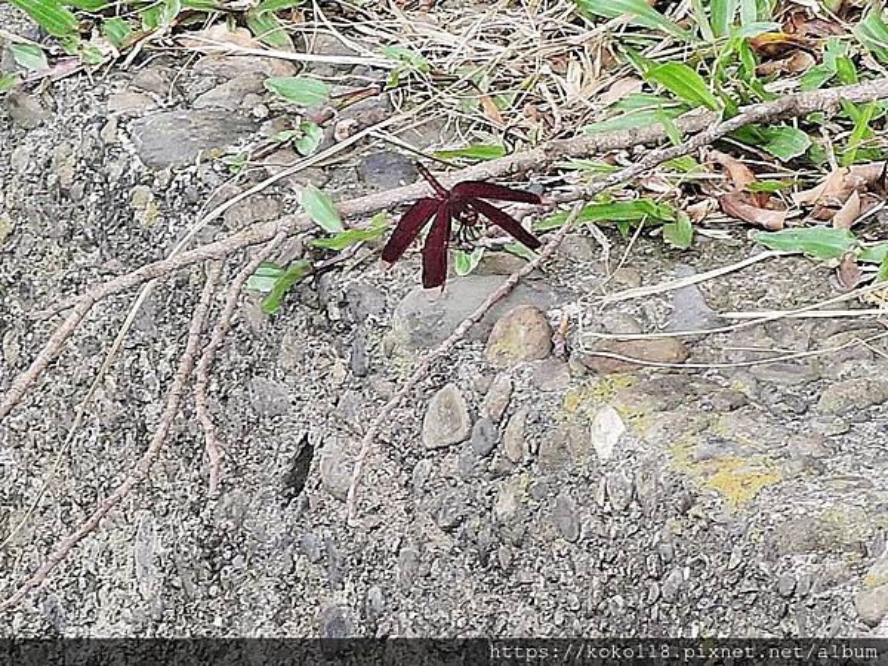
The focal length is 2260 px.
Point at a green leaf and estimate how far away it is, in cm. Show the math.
Pixel: (614, 213)
Edge pixels: (535, 225), (672, 209)
Span in the image = √((672 − 535)² + (225 − 209)²) = 138 px
Real span ≈ 5.8 cm
Depth = focal length × real span ÷ span in the image = 2260 × 5.8 ÷ 138 = 95.0 cm
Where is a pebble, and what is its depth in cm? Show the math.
Pixel: (459, 304)
Edge pixels: (392, 324), (567, 292)
Span in the image = √((567 − 392)² + (324 − 292)²) = 178 px
Real span ≈ 7.2 cm
Depth = focal length × real span ÷ span in the image = 2260 × 7.2 ÷ 178 = 91.4 cm
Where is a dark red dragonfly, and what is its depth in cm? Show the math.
Pixel: (444, 216)
Edge pixels: (382, 249), (536, 194)
Span in the image = √((536 − 382)² + (249 − 194)²) = 164 px
Real span ≈ 6.5 cm
Depth = focal length × real span ÷ span in the image = 2260 × 6.5 ÷ 164 = 89.6 cm
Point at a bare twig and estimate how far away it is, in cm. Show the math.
Pixel: (212, 354)
Edge pixels: (212, 490), (283, 230)
Span in the image = √((283 − 212)² + (490 − 230)²) = 270 px
Real span ≈ 11.0 cm
Depth = focal length × real span ÷ span in the image = 2260 × 11.0 ÷ 270 = 92.1 cm
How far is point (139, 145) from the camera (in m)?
1.062
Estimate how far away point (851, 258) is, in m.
0.912
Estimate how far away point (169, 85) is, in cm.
111.9
